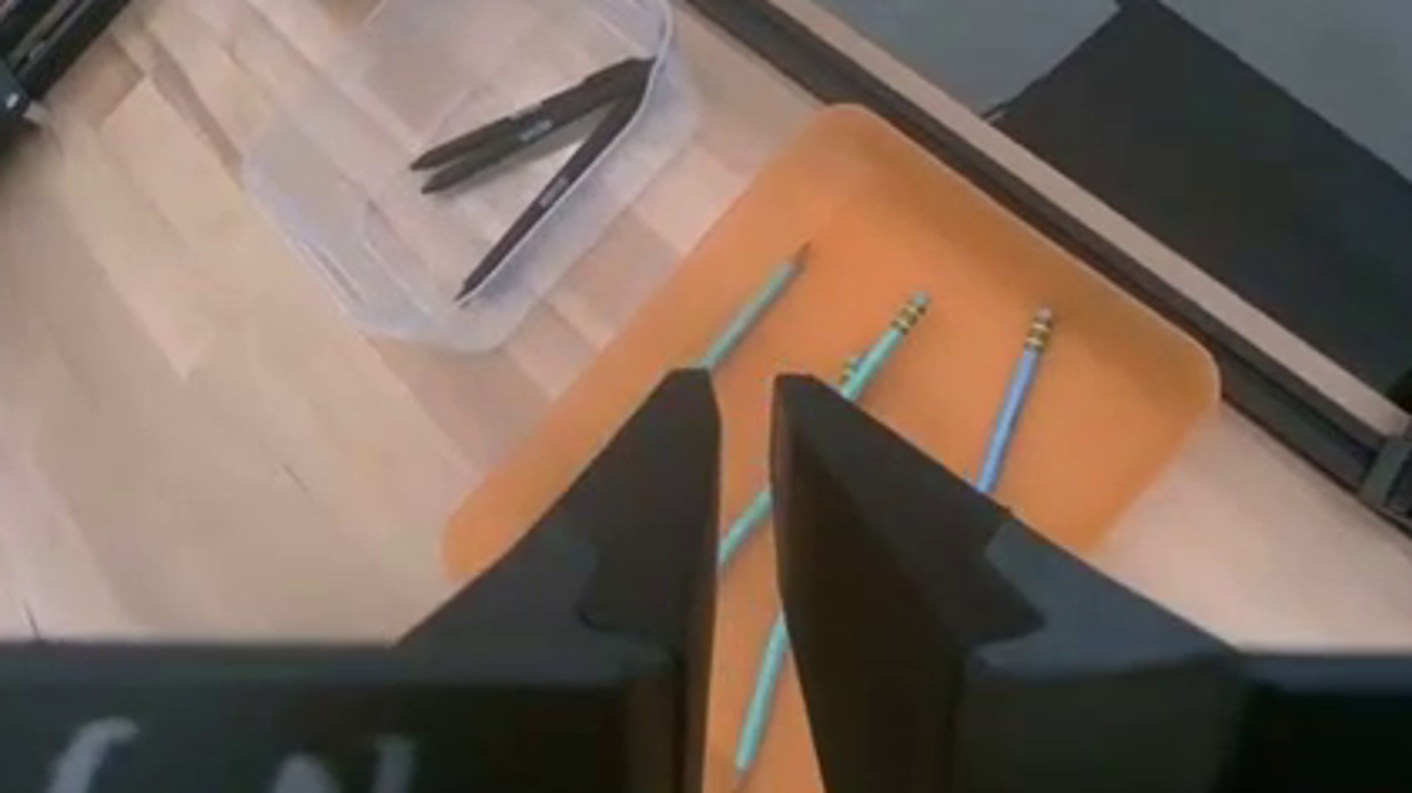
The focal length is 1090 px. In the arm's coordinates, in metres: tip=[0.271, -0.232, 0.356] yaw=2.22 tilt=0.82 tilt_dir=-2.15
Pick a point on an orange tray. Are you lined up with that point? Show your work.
Orange tray: pixel (905, 232)
Where the gripper would land if lowered straight down: (987, 646)
Error right in the image ≈ -0.013 m
Error up in the image ≈ 0.171 m
Image right, in the arm's axes = (cos(yaw), sin(yaw)) = (cos(2.22), sin(2.22)) = (-0.605, 0.797)
Image up, in the arm's axes = (-sin(yaw), cos(yaw)) = (-0.797, -0.605)
Move = error right * image right + error up * image up = -0.013 * (-0.605, 0.797) + 0.171 * (-0.797, -0.605) = (-0.128, -0.114) m
Target = tip + move = (0.271, -0.232) + (-0.128, -0.114) = (0.143, -0.346) m
Length of the move = sqrt((-0.128)^2 + (-0.114)^2) = 0.171 m
Lined up (within 0.02 m)? 0.171 >= 0.02, so no
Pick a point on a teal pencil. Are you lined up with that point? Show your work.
Teal pencil: pixel (794, 266)
Where the gripper would land if lowered straight down: (987, 646)
Error right in the image ≈ -0.064 m
Error up in the image ≈ 0.164 m
Image right, in the arm's axes = (cos(yaw), sin(yaw)) = (cos(2.22), sin(2.22)) = (-0.605, 0.797)
Image up, in the arm's axes = (-sin(yaw), cos(yaw)) = (-0.797, -0.605)
Move = error right * image right + error up * image up = -0.064 * (-0.605, 0.797) + 0.164 * (-0.797, -0.605) = (-0.092, -0.150) m
Target = tip + move = (0.271, -0.232) + (-0.092, -0.150) = (0.179, -0.382) m
Length of the move = sqrt((-0.092)^2 + (-0.150)^2) = 0.176 m
Lined up (within 0.02 m)? 0.176 >= 0.02, so no
